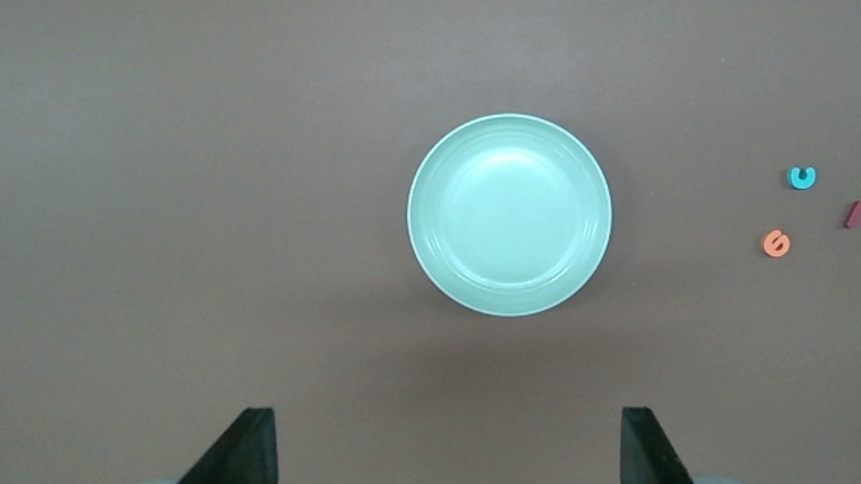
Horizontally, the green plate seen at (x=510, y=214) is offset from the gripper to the right.
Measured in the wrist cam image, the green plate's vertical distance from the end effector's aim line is 10 mm up.
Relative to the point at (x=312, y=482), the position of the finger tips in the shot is higher.
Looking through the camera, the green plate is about 582 mm away.
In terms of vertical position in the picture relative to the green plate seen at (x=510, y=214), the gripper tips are further down.
